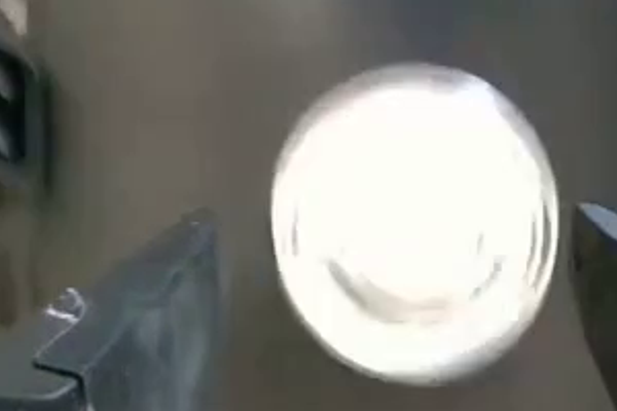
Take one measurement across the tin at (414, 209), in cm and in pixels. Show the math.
True size: about 10.8 cm
Edge pixels: (414, 64), (414, 383)
Size in pixels = 383 - 64 = 319 px
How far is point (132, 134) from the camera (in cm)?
23.4
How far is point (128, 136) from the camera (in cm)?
23.4
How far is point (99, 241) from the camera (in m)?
0.224
